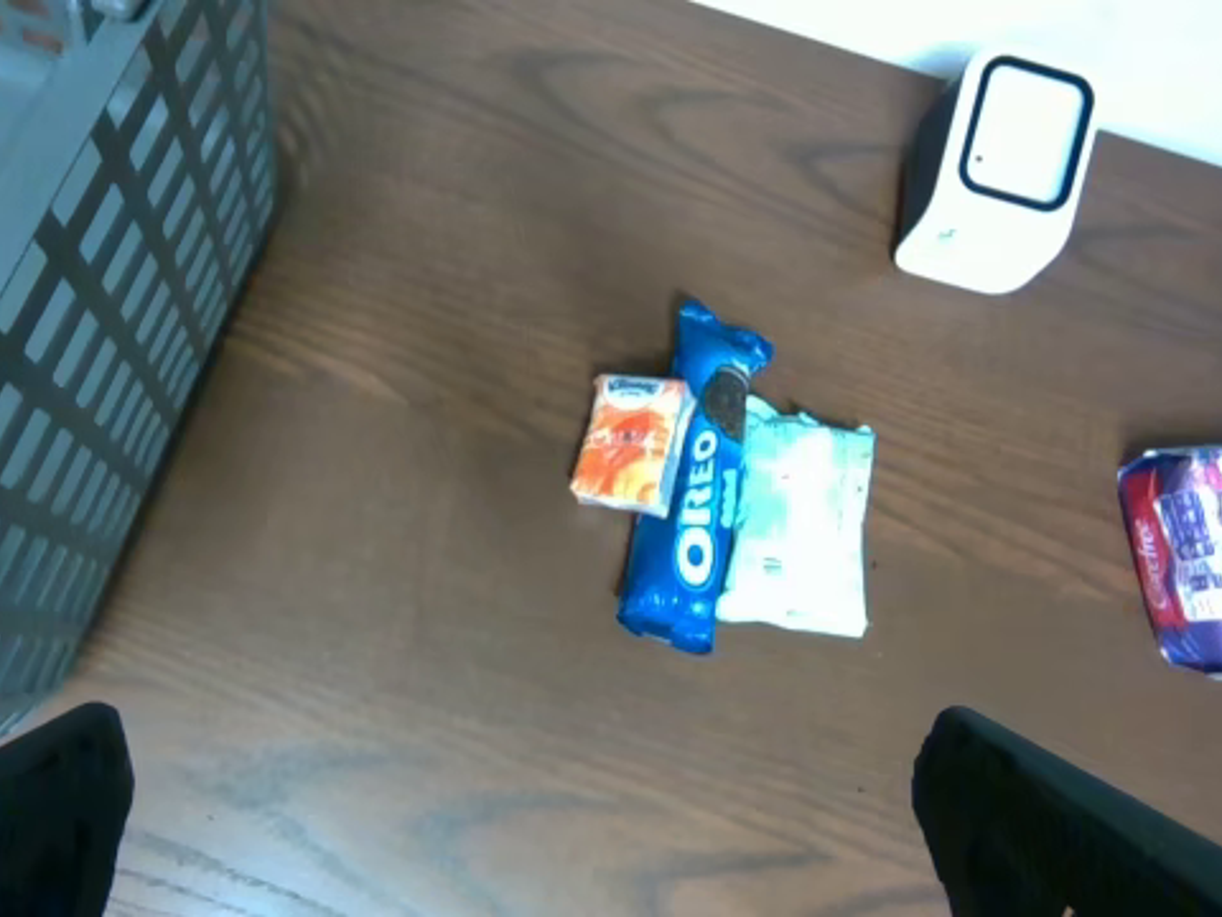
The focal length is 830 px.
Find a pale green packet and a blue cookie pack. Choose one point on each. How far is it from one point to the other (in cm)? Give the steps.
Pale green packet: pixel (808, 459), depth ≈ 45.4 cm
Blue cookie pack: pixel (683, 543), depth ≈ 43.8 cm
Offset across the image ≈ 8.4 cm
Depth offset = 45.4 − 43.8 = 1.6 cm
Total distance = √(offset across the image² + depth offset²) = √(8.4² + 1.6²) = 8.6 cm
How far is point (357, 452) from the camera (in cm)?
46.6
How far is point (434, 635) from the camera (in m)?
0.444
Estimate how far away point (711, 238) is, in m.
0.528
